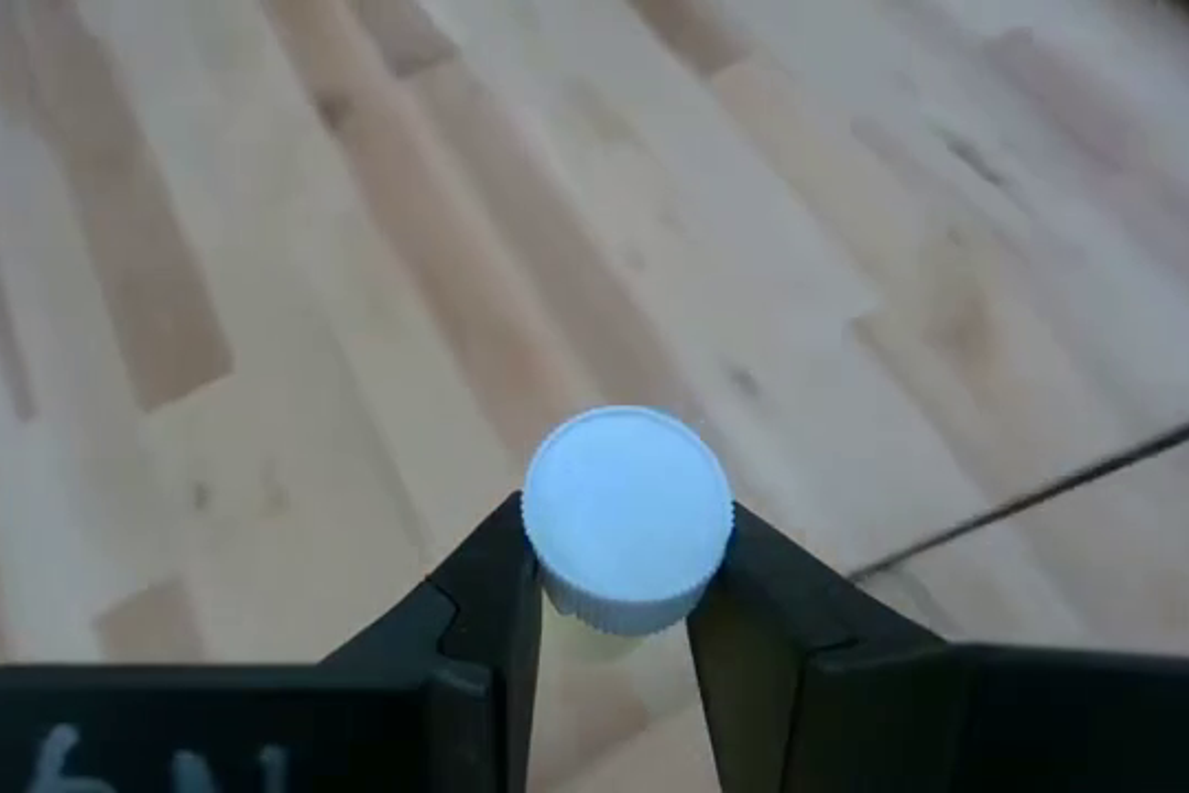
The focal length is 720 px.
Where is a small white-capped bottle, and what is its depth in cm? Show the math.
Position in the image: (624, 523)
Edge pixels: (628, 406), (628, 635)
Size in pixels = 635 − 406 = 229 px
Real size ≈ 2.8 cm
Depth = focal length × real size / size in pixels = 720 × 2.8 / 229 = 8.8 cm
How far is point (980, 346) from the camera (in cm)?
29.5
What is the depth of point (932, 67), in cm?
35.1
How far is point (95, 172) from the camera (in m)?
0.377
